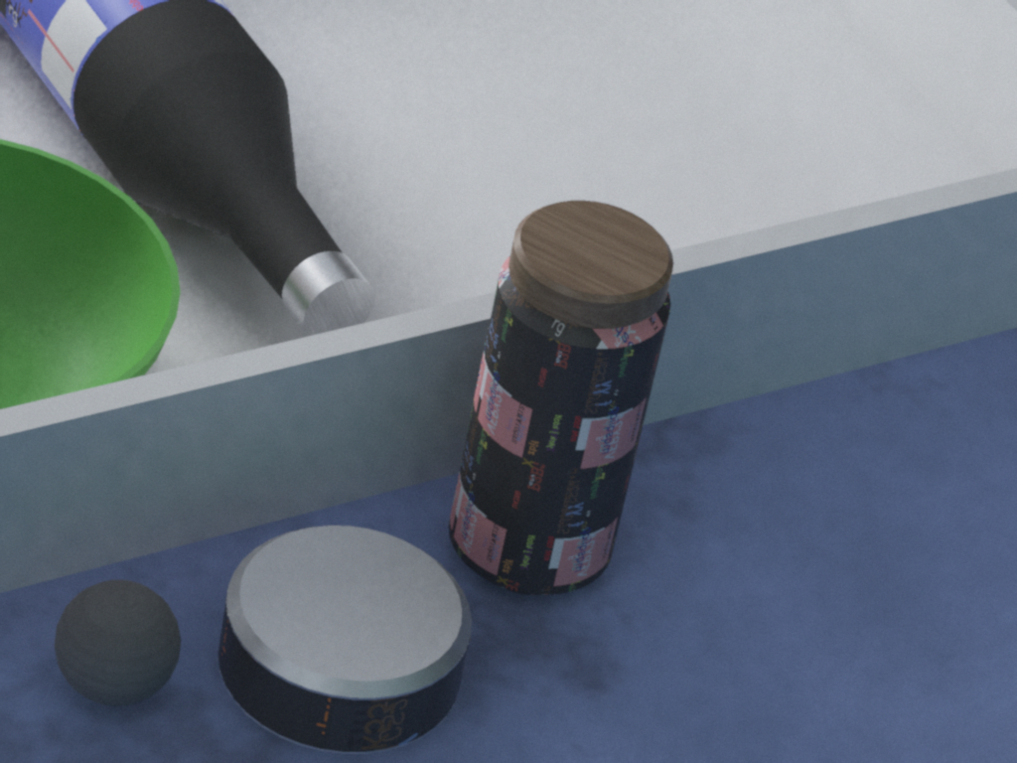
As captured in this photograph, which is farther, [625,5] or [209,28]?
[625,5]

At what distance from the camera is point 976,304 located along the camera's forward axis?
5.186 ft

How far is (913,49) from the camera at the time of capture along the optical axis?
1713mm

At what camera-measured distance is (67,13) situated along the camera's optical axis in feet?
5.111

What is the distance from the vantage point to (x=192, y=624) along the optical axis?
4.588 ft

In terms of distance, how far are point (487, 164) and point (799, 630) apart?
0.278 m

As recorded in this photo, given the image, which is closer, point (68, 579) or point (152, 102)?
point (68, 579)

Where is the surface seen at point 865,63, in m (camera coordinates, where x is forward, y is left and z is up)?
(1.726, -0.155, 0.138)

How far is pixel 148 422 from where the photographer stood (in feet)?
4.520

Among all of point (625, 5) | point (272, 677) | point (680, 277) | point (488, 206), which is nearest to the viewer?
point (272, 677)

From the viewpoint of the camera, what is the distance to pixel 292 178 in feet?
4.981

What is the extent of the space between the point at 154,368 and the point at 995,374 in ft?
1.103

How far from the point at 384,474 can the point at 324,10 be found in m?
0.301

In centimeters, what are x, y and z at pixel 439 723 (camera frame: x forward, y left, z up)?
(137.4, 2.4, -11.8)

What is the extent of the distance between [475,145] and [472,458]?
0.833 feet

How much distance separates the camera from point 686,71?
66.93 inches

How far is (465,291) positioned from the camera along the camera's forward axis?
5.121 ft
